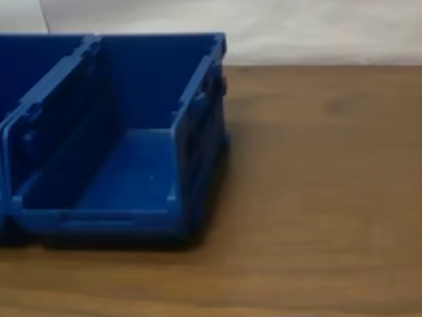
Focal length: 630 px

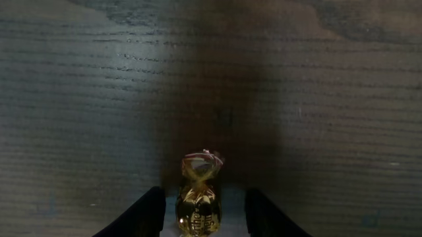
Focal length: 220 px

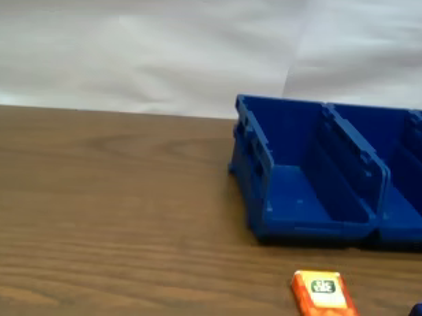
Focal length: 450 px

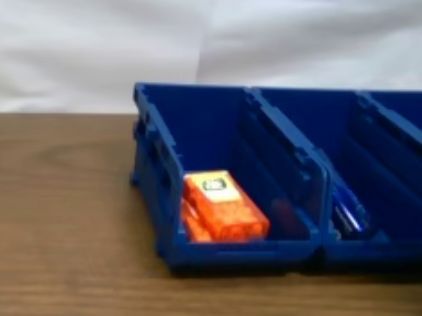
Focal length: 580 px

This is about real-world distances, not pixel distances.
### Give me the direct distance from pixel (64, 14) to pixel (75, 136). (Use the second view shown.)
5.1cm

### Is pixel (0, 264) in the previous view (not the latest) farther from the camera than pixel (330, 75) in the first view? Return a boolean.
False

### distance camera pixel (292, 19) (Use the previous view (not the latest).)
58.4cm

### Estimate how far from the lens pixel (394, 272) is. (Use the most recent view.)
45.6cm

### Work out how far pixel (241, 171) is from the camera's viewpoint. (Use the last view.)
49.7cm

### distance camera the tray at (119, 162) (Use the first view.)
48.4cm

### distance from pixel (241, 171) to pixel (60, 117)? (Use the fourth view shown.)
21.8cm

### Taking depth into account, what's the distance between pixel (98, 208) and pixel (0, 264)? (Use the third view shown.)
10.9cm

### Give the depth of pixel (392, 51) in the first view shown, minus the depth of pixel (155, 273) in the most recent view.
18.5cm

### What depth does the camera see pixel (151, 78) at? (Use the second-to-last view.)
59.8cm

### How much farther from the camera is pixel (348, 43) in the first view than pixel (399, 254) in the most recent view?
15.9cm

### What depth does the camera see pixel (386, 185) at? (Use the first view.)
42.6cm

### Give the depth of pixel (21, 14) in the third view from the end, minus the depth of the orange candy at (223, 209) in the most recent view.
-31.9cm

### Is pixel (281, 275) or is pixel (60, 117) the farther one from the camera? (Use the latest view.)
Pixel (60, 117)

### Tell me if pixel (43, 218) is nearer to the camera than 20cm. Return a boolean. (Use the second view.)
True

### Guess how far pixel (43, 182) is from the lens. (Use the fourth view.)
48.1cm

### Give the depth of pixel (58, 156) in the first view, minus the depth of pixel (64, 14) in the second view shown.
33.4cm

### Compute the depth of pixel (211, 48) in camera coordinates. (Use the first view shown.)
44.6cm

